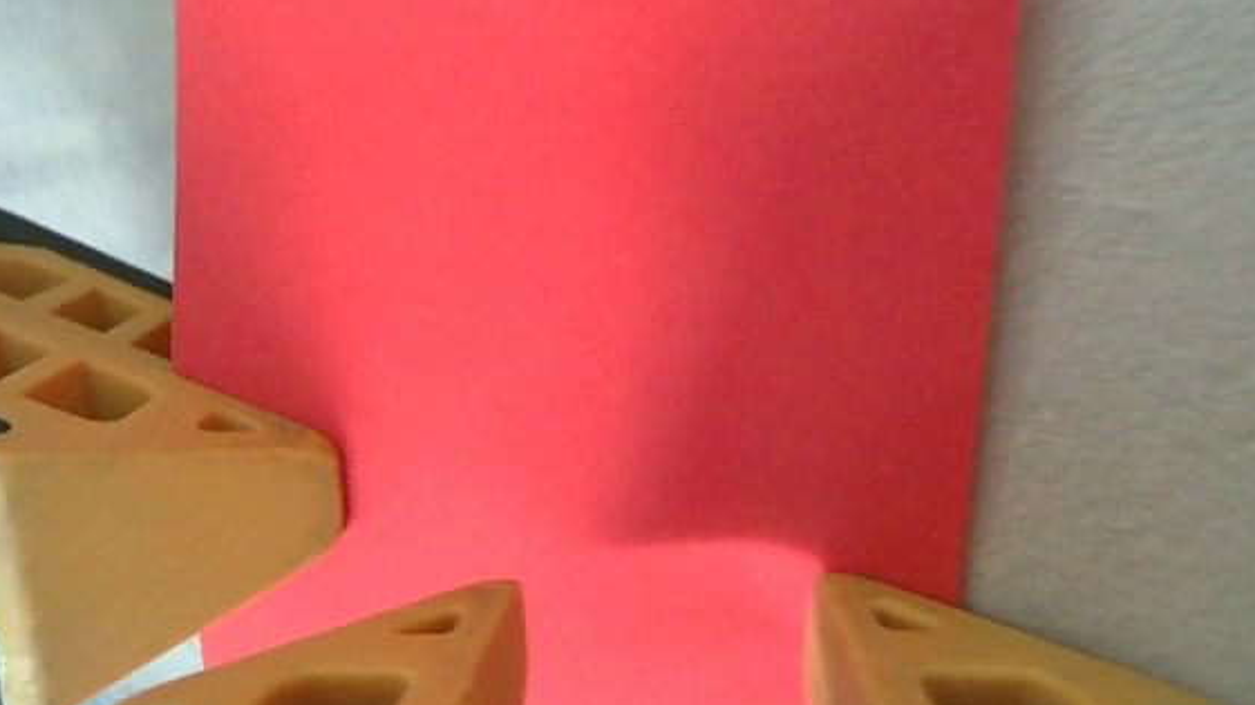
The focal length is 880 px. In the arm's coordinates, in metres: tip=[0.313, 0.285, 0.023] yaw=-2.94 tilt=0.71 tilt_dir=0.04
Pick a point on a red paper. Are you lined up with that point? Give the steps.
Red paper: pixel (596, 74)
Spot straight below the gripper: (694, 597)
Gap right in the picture: about -0.015 m
Gap up in the picture: about 0.055 m
Picture right, in the arm's axes = (cos(yaw), sin(yaw)) = (cos(-2.94), sin(-2.94)) = (-0.980, -0.200)
Picture up, in the arm's axes = (-sin(yaw), cos(yaw)) = (0.200, -0.980)
Move = gap right * picture right + gap up * picture up = -0.015 * (-0.980, -0.200) + 0.055 * (0.200, -0.980) = (0.026, -0.051) m
Target = tip + move = (0.313, 0.285) + (0.026, -0.051) = (0.339, 0.234) m
Distance to move = sqrt(0.026^2 + (-0.051)^2) = 0.057 m
Lined up (within 0.02 m)? 0.057 >= 0.02, so no
